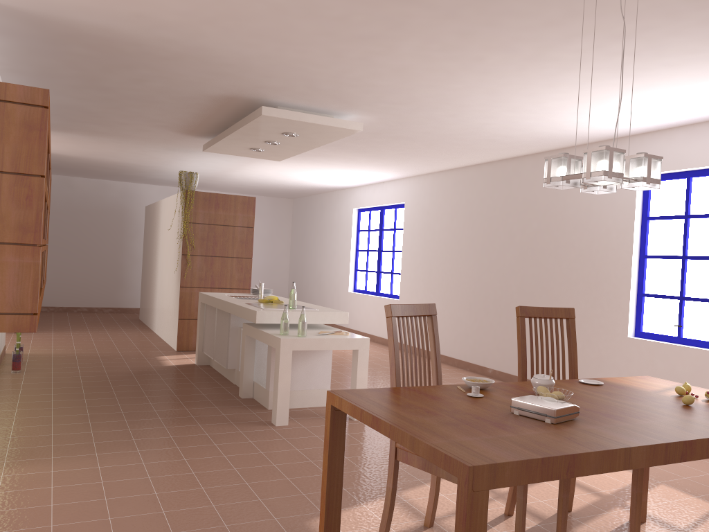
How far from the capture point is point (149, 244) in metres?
10.1

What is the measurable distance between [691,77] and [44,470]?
14.6 ft

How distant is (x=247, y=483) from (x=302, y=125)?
3003mm

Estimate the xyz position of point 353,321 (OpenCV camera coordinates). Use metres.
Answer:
(-0.02, 0.92, 10.30)

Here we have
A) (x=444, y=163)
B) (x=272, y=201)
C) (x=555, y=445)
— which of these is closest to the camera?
(x=555, y=445)

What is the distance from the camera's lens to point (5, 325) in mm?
2972

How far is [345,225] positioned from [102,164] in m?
4.04

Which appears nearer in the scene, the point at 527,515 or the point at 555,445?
the point at 555,445

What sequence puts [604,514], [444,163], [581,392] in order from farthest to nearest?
[444,163]
[604,514]
[581,392]

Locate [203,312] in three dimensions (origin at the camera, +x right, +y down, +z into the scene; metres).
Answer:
(-1.66, 0.51, 6.76)

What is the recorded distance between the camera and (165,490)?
318cm

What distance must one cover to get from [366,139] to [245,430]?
10.8ft

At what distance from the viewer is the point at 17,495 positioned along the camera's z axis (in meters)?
3.01

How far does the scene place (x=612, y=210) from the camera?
563 centimetres

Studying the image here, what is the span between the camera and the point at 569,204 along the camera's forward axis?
610cm

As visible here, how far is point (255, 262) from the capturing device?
12871 mm

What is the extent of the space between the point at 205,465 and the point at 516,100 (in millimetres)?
3310

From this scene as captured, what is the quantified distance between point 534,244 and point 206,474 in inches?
171

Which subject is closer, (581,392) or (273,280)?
(581,392)

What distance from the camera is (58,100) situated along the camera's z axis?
17.6 ft

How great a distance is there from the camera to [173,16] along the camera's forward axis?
330cm

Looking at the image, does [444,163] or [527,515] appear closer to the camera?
[527,515]

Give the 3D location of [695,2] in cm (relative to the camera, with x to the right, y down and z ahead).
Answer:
(154, -119, 278)
